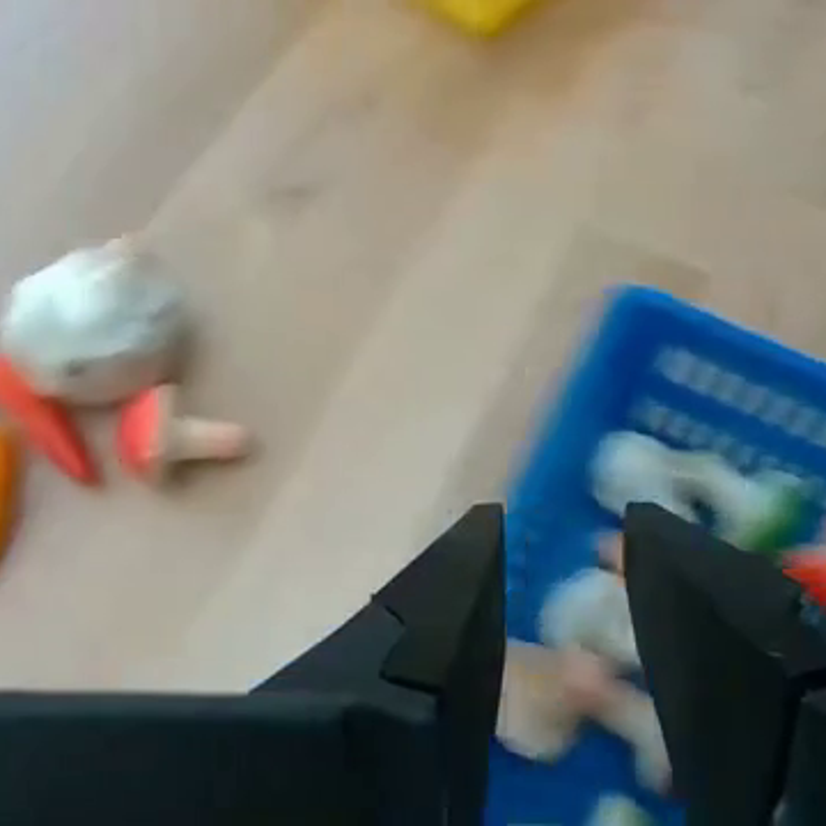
Prompt: From the wrist camera's view, which side of the toy mushroom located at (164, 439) faces toward the gripper: right or left?
Options: right | left
Response: right

Prompt: To move the toy mushroom farther from the middle of the picture, which way would it have to go, right or left?
Options: left | right
Response: left

